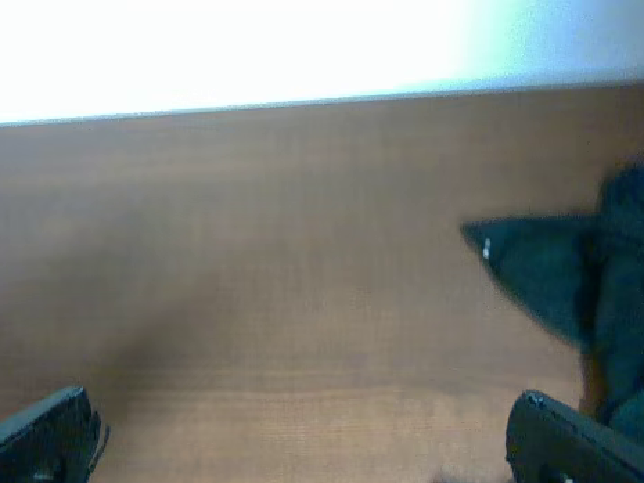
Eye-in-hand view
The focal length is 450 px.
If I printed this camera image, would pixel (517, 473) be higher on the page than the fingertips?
No.
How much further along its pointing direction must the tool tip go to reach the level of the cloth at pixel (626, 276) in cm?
I'd say 27.4 centimeters.
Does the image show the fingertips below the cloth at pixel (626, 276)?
Yes.
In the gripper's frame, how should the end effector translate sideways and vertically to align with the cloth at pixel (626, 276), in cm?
It's 28.3 centimeters to the right and 11.3 centimeters down in the gripper's frame.
